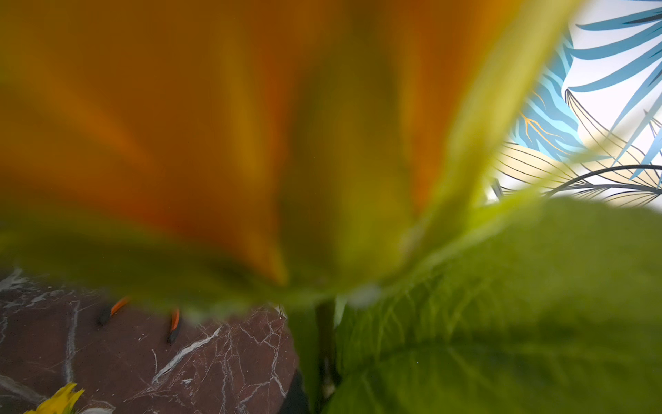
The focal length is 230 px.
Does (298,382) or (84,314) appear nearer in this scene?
(298,382)

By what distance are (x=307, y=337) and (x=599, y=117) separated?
24.54 inches

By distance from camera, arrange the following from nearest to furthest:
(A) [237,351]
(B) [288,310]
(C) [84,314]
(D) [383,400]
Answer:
(D) [383,400]
(B) [288,310]
(C) [84,314]
(A) [237,351]

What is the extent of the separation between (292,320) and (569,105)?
59.6 cm

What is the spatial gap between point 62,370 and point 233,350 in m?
0.219

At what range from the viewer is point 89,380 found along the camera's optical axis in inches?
11.44

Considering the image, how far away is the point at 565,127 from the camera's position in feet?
1.394

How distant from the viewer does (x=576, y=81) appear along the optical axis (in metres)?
0.409

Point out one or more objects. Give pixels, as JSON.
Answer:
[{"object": "big green leaf", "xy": [502, 323]}]

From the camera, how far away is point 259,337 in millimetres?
481

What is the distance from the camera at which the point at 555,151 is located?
1.428ft

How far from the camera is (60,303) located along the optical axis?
0.328 metres

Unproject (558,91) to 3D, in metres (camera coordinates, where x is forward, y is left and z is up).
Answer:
(0.416, -0.411, 0.193)

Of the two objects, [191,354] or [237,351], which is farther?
[237,351]

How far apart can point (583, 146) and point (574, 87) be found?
101mm

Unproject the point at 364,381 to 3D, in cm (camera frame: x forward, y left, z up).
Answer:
(6.6, -1.0, -4.7)

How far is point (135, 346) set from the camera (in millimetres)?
344

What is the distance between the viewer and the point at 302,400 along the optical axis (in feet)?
0.200
